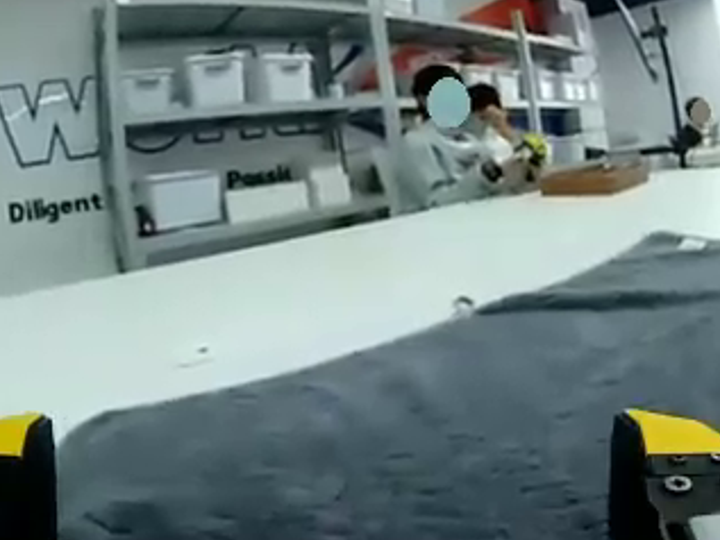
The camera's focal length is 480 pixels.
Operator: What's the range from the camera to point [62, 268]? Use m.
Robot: 2.2 meters
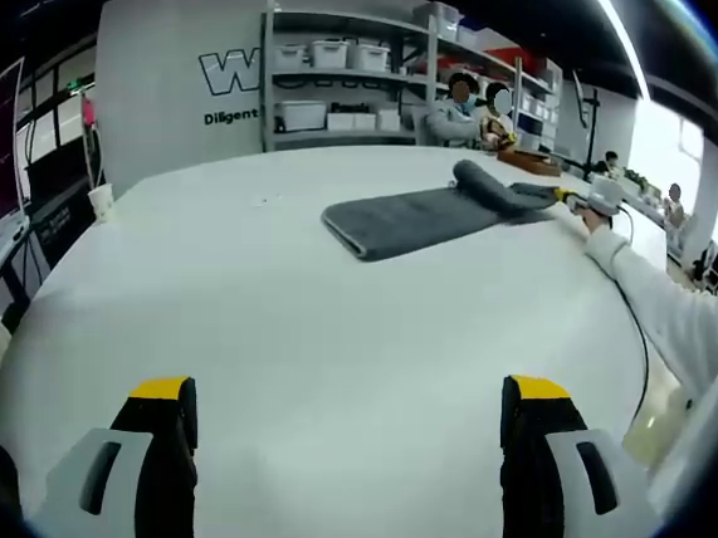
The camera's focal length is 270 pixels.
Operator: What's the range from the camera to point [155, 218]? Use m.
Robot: 0.4 meters
